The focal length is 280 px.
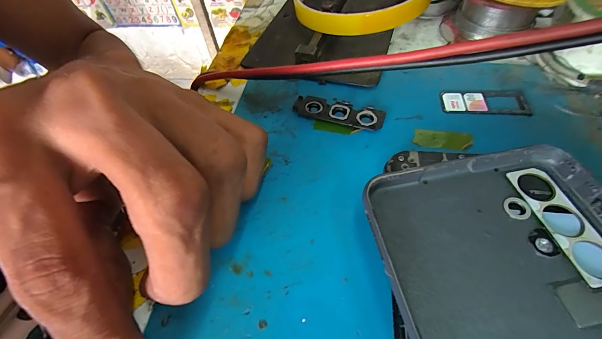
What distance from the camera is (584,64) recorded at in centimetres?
13.5

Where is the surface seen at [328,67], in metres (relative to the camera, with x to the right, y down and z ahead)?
(0.011, -0.040, 0.111)

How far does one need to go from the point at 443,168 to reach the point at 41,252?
4.60 inches

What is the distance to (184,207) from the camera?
0.208ft

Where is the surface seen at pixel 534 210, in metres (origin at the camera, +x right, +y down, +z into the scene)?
(0.077, 0.013, 0.093)

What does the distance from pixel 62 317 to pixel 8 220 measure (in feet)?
0.08

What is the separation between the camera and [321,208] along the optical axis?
108mm

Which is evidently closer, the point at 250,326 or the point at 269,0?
the point at 250,326

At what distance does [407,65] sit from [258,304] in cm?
9.6

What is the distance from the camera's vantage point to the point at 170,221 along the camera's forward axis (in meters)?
0.06

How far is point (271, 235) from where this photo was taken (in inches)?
4.10

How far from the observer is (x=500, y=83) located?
0.461 feet

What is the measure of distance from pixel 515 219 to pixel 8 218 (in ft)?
0.46

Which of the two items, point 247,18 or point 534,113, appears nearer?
point 534,113

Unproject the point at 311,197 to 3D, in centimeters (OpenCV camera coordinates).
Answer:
(0.4, 1.1, 11.2)

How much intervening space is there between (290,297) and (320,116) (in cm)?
8.0

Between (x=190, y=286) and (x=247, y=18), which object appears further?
(x=247, y=18)

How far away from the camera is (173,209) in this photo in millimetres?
62

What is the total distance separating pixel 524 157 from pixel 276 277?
3.84 inches

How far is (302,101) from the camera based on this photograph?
140 millimetres

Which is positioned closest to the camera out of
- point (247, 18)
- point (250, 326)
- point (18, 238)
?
point (18, 238)

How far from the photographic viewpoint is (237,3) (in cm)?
132.3

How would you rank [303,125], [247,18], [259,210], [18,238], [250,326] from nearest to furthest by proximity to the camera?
[18,238] → [250,326] → [259,210] → [303,125] → [247,18]
